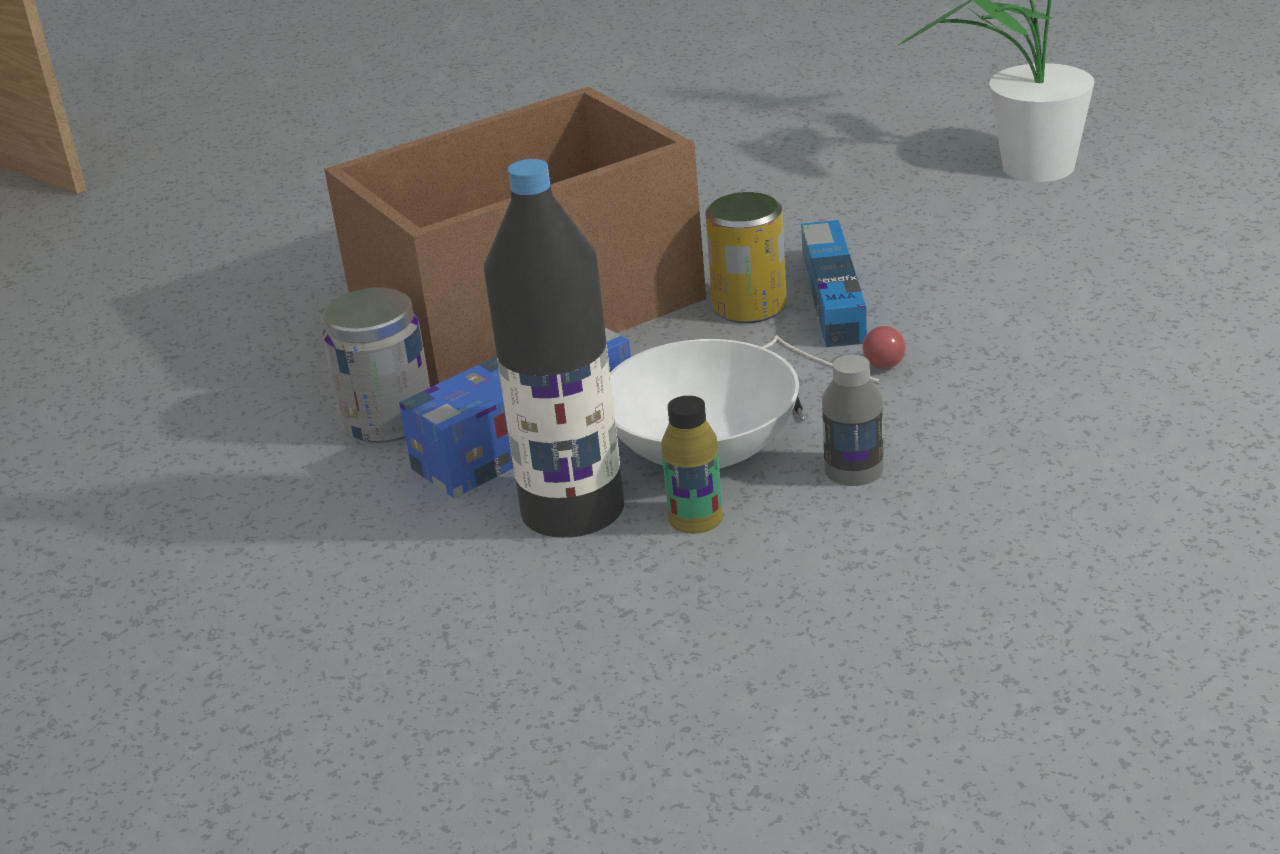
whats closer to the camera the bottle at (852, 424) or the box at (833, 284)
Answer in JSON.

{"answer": "bottle"}

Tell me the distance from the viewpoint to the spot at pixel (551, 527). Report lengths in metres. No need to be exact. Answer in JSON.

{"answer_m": 1.5}

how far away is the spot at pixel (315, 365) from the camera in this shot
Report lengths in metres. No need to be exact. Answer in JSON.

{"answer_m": 1.7}

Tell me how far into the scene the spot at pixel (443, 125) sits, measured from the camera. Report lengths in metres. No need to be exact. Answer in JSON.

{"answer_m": 2.2}

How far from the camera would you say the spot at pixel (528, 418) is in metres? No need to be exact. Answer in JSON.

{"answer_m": 1.4}

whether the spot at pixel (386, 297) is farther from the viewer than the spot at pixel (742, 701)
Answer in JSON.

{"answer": true}

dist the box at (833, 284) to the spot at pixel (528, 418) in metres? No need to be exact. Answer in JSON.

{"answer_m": 0.4}

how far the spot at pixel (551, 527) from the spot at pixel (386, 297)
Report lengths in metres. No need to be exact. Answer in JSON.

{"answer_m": 0.3}

